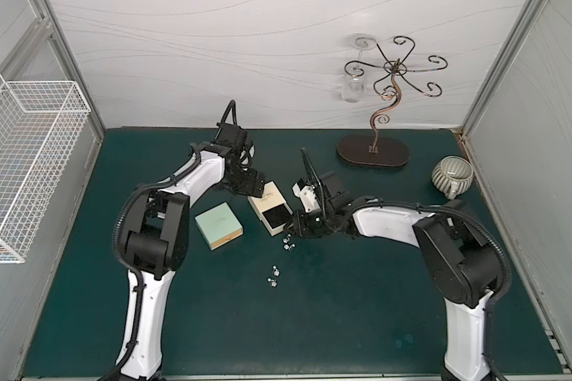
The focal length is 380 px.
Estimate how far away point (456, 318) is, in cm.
60.2
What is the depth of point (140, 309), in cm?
61.8
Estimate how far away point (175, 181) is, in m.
0.640
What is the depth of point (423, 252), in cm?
56.3
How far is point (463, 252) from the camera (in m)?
0.562
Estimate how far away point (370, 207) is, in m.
0.692
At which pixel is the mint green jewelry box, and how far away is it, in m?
(220, 224), 0.977 m
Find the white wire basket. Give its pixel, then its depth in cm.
(24, 138), 77.2 cm
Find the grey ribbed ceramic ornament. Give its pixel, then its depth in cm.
(453, 174), 111.1 cm
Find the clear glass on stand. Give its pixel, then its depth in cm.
(353, 79), 105.4 cm
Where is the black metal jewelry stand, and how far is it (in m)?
(372, 150), 1.169 m
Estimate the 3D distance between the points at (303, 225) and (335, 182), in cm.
13.7
